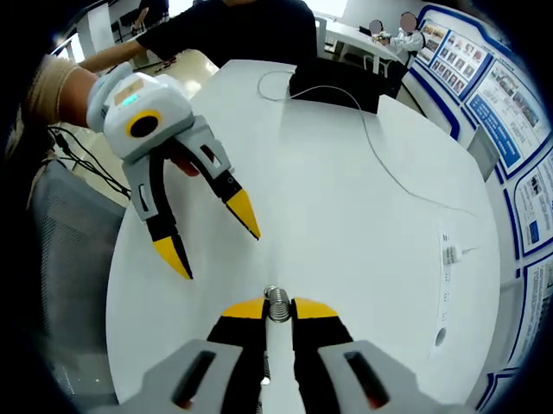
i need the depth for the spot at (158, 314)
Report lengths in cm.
Approximately 16.9 centimeters.

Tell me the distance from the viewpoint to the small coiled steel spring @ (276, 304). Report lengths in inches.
That's 4.3 inches.

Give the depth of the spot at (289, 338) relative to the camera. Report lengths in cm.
It's about 18.3 centimeters away.

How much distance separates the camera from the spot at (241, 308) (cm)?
8.5 centimeters.

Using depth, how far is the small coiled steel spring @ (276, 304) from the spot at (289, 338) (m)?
They're about 0.120 meters apart.

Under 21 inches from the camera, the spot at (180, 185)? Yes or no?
Yes

